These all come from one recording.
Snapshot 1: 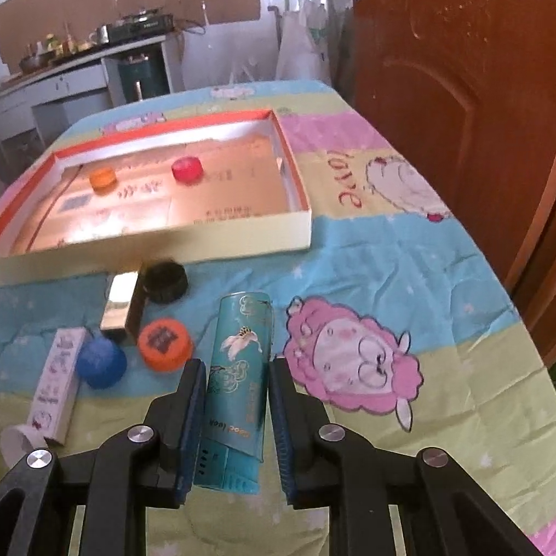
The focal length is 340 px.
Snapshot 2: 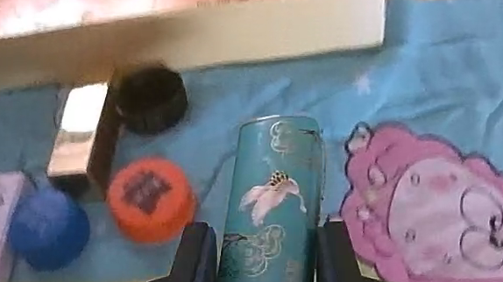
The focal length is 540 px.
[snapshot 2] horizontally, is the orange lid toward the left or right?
left
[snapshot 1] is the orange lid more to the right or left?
left
